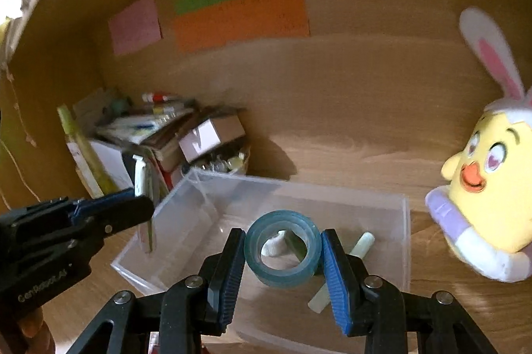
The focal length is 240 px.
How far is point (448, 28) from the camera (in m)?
0.182
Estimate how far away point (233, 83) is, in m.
0.330
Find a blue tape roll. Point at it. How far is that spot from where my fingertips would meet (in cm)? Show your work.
Where the fingertips would meet: at (282, 244), depth ≈ 12.9 cm
Blue tape roll: at (264, 228), depth ≈ 12.2 cm
Ahead = object depth - fingertip depth = 12.2 - 12.9 = -0.7 cm
Right of the fingertips ≈ -0.9 cm
Down from the fingertips ≈ -1.0 cm
Total distance = sqrt(ahead^2 + right^2 + down^2) = sqrt((-0.7)^2 + (-0.9)^2 + (-1.0)^2) = 1.5 cm
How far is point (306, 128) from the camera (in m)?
0.336
